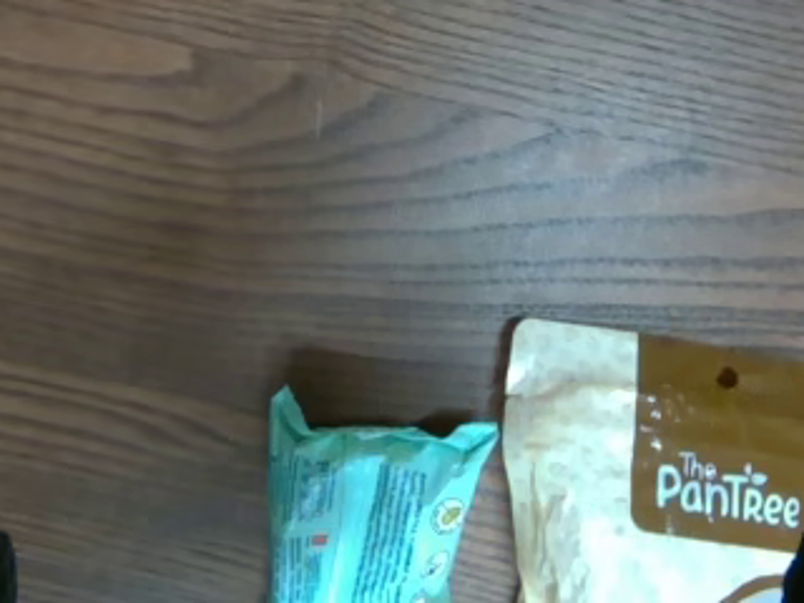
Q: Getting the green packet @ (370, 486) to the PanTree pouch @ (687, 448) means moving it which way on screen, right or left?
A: right
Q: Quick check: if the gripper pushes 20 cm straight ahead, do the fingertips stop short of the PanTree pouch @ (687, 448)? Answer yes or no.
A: no
